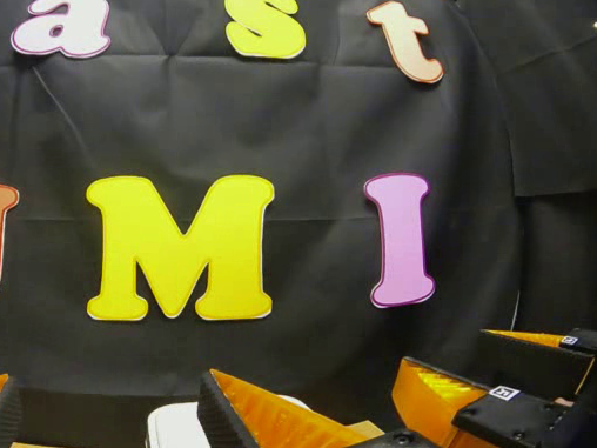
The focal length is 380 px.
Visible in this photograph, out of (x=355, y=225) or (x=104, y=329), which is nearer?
(x=104, y=329)

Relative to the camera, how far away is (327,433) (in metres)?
0.10

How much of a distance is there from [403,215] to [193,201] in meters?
0.42

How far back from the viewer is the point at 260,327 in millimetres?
660

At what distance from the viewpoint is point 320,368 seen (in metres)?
0.70

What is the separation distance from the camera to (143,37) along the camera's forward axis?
59.1 cm

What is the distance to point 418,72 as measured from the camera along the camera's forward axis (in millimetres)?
832

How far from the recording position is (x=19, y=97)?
0.49m

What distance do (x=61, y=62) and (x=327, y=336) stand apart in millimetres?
766

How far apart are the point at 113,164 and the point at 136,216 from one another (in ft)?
0.36

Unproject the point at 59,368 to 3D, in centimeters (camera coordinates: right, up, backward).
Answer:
(-38.0, -29.3, -50.2)

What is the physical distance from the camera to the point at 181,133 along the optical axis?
60.5 centimetres

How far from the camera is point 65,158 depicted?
20.57 inches

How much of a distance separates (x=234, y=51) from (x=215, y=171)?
283 mm

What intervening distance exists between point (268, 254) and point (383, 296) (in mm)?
259

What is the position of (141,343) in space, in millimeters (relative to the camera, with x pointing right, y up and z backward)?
(-250, -235, -566)

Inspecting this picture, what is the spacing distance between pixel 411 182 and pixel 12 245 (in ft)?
2.54

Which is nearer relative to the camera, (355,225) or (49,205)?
(49,205)

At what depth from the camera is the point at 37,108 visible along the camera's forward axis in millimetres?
504

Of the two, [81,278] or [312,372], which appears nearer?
[81,278]

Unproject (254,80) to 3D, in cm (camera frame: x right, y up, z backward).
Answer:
(-6.2, 30.5, -67.2)
